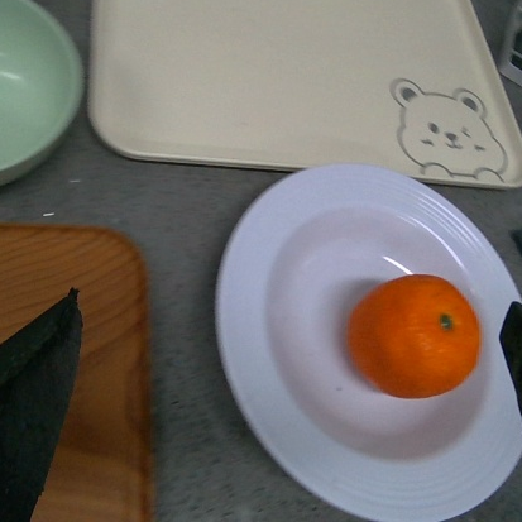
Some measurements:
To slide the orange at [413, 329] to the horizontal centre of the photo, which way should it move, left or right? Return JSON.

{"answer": "left"}

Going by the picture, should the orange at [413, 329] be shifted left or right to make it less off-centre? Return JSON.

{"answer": "left"}

